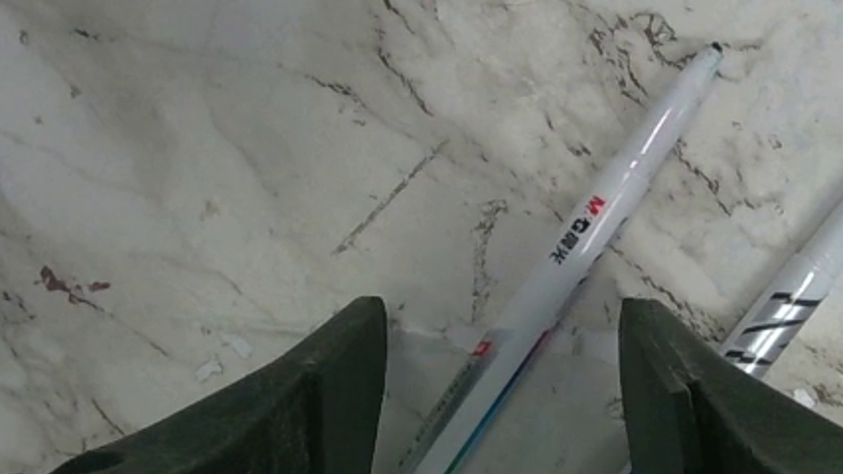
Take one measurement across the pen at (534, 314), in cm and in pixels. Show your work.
Real size ≈ 1.0 cm
Opposite edges: (511, 299), (552, 327)
Size in the image = √((552 − 511)² + (327 − 299)²) = 50 px
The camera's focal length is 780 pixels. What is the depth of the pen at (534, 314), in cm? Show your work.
Distance from the camera = focal length × real size ÷ size in the image = 780 × 1.0 ÷ 50 = 15.6 cm
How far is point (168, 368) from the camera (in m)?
0.16
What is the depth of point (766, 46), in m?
0.16
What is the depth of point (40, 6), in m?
0.15
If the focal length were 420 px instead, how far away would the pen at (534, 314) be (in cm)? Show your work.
Distance from the camera = focal length × real size ÷ size in the image = 420 × 1.0 ÷ 50 = 8.4 cm
